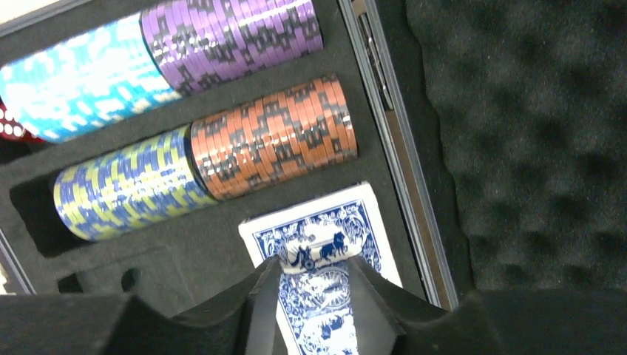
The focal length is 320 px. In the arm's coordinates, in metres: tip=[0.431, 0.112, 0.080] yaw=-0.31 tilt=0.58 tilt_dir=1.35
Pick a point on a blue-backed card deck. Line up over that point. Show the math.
Blue-backed card deck: at (330, 229)
Where the gripper would land: (314, 255)
Gap right in the image: about 0.007 m
Gap up in the image: about 0.014 m
Image right, in the arm's axes = (cos(yaw), sin(yaw)) = (cos(-0.31), sin(-0.31)) = (0.952, -0.305)
Image up, in the arm's axes = (-sin(yaw), cos(yaw)) = (0.305, 0.952)
Move = gap right * image right + gap up * image up = 0.007 * (0.952, -0.305) + 0.014 * (0.305, 0.952) = (0.011, 0.011) m
New position = tip + move = (0.431, 0.112) + (0.011, 0.011) = (0.442, 0.123) m
Length of the move = sqrt(0.011^2 + 0.011^2) = 0.016 m
Lined up before the move (within 0.02 m)? 0.016 < 0.02, so yes
